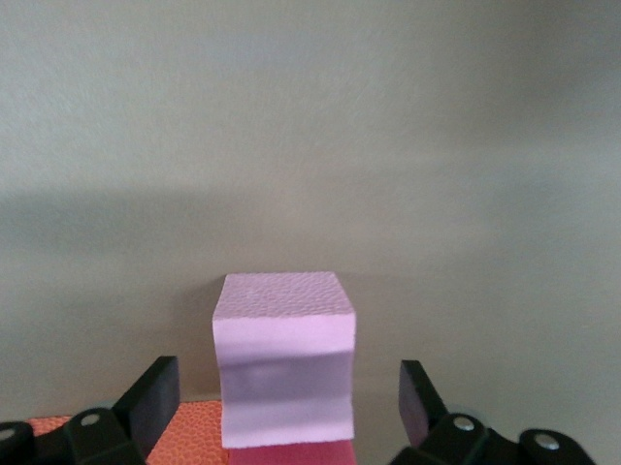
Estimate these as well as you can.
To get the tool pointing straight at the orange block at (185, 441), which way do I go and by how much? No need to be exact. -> left 6 centimeters / down 5 centimeters
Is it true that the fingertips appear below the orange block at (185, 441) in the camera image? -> no
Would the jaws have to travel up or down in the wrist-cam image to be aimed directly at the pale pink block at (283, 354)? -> up
